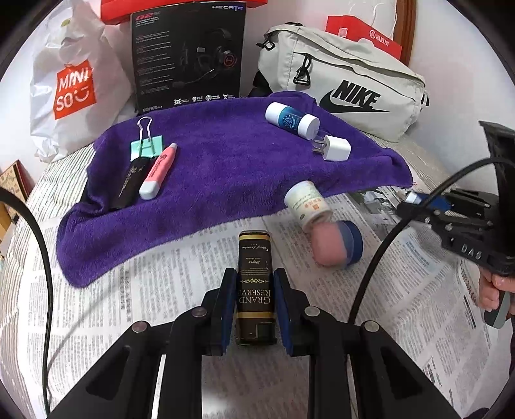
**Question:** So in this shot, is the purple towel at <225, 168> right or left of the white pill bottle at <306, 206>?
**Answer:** left

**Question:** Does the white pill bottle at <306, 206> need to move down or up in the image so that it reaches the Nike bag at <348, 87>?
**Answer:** up

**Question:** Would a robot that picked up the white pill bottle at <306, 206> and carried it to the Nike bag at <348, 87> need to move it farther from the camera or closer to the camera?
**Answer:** farther

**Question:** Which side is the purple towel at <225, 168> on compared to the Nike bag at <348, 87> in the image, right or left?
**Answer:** left

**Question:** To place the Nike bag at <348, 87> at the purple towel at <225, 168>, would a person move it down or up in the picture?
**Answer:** down

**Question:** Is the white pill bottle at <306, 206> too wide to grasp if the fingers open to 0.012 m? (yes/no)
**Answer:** yes

